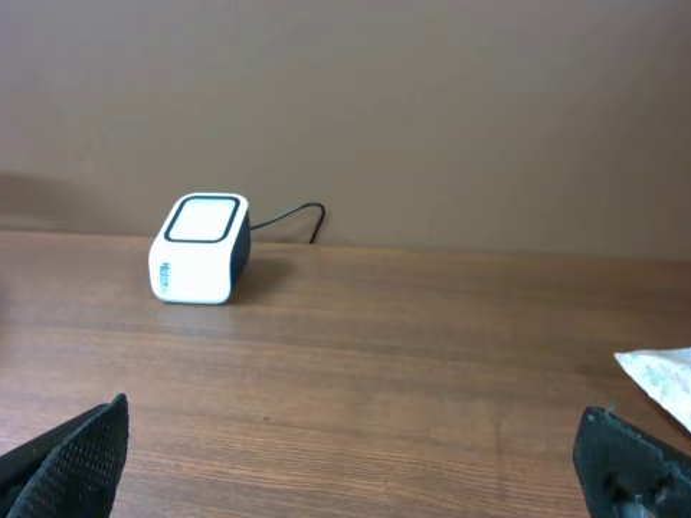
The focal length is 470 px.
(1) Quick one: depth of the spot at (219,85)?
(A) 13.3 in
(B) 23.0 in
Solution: B
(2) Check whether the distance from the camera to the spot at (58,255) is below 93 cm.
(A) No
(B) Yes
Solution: B
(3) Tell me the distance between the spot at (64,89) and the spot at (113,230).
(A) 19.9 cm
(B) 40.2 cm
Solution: A
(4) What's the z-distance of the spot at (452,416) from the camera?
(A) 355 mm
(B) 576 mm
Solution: A
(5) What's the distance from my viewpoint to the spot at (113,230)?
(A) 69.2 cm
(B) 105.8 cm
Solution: A
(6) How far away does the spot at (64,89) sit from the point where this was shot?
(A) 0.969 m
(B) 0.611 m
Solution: B
